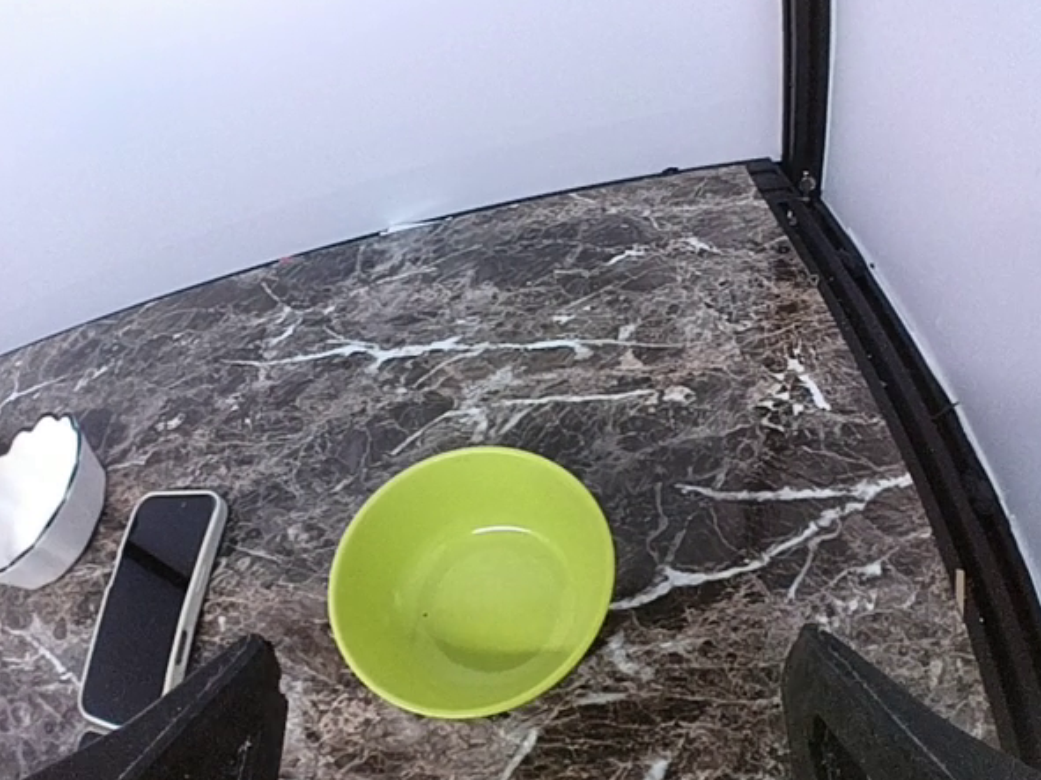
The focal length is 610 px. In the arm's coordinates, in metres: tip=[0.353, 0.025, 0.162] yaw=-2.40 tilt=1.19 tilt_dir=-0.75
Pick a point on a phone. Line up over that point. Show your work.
Phone: pixel (168, 553)
Spot straight below the gripper: (611, 758)
Error right in the image ~ -0.246 m
Error up in the image ~ 0.098 m
Image right, in the arm's axes = (cos(yaw), sin(yaw)) = (cos(-2.40), sin(-2.40)) = (-0.737, -0.675)
Image up, in the arm's axes = (-sin(yaw), cos(yaw)) = (0.675, -0.737)
Move = error right * image right + error up * image up = -0.246 * (-0.737, -0.675) + 0.098 * (0.675, -0.737) = (0.247, 0.094) m
Goal = tip + move = (0.353, 0.025) + (0.247, 0.094) = (0.600, 0.119) m
Distance to move = sqrt(0.247**2 + 0.094**2) = 0.264 m
Lined up already (within 0.02 m)? 0.264 >= 0.02, so no
